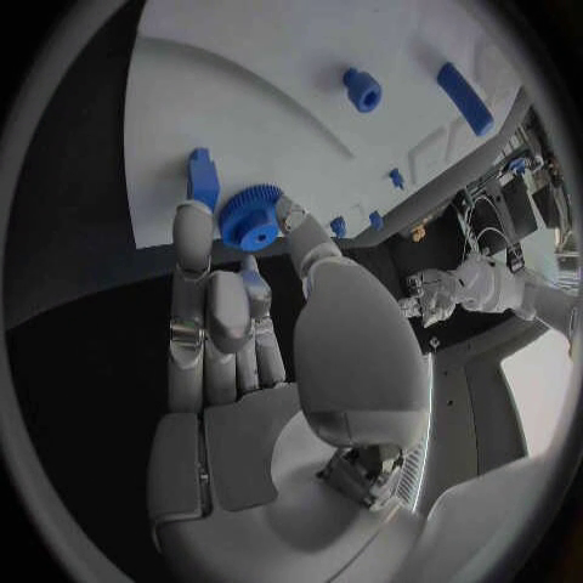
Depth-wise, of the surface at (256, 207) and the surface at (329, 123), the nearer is the surface at (329, 123).
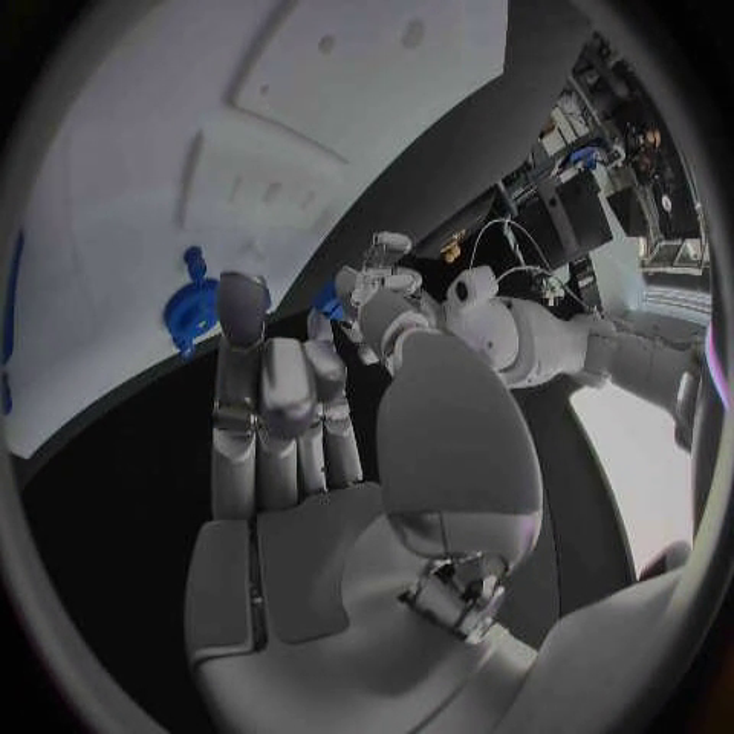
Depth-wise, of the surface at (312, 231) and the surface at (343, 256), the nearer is the surface at (312, 231).
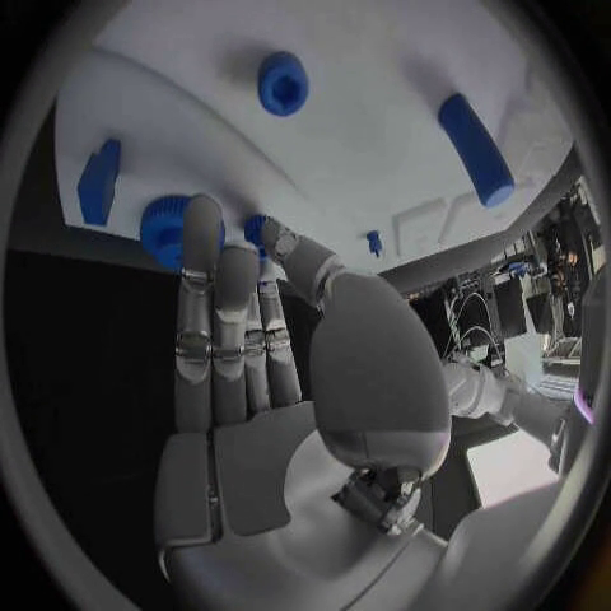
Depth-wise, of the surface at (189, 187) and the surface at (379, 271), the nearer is the surface at (189, 187).
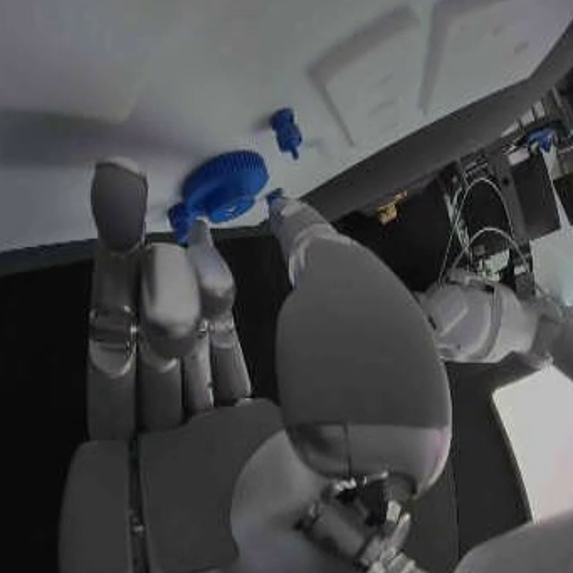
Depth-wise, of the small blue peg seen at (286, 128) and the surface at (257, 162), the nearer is the small blue peg seen at (286, 128).
